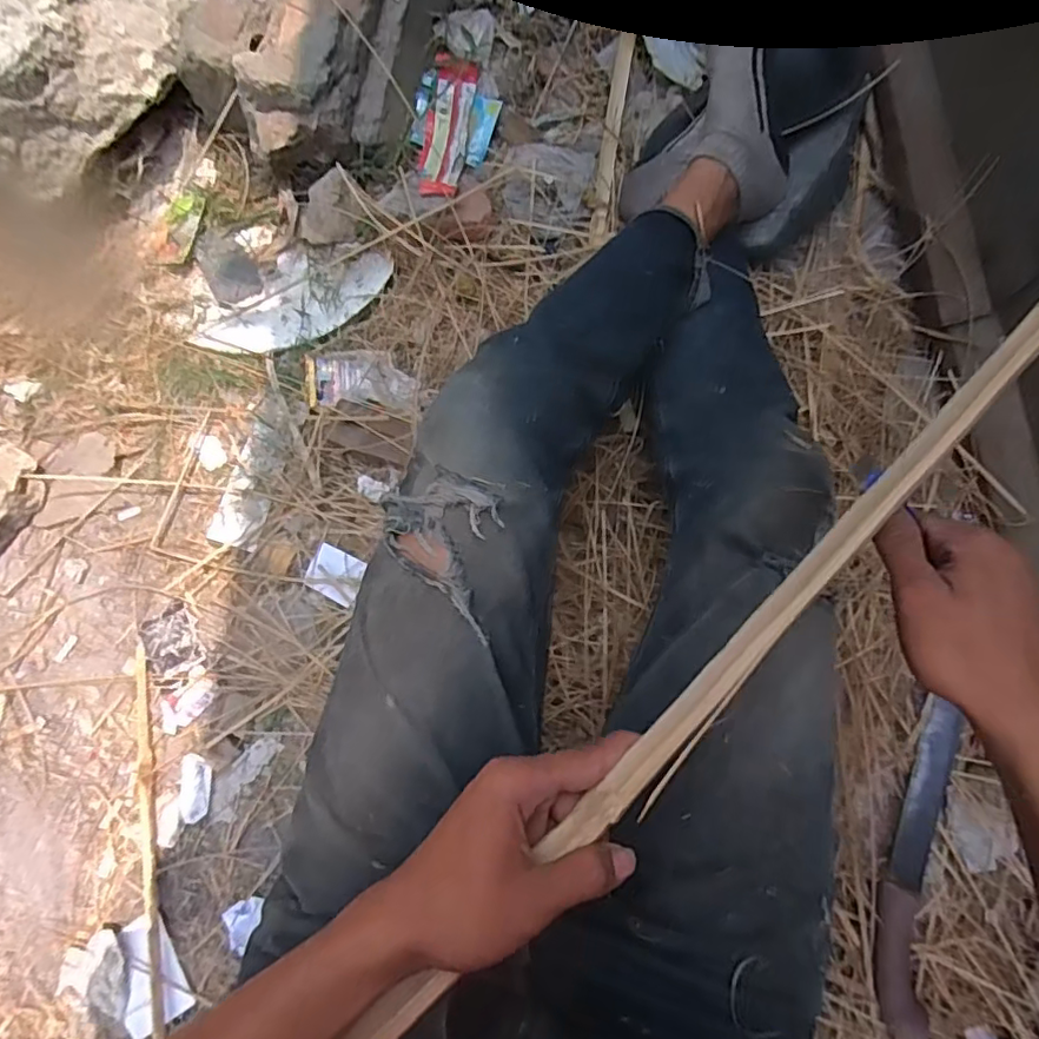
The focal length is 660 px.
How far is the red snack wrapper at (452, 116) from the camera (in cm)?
83.3
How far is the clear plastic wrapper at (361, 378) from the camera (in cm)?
80.5
